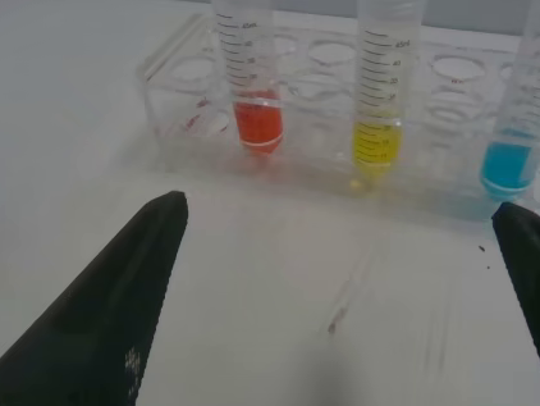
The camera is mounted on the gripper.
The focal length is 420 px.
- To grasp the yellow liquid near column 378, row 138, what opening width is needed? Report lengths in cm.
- around 2.5 cm
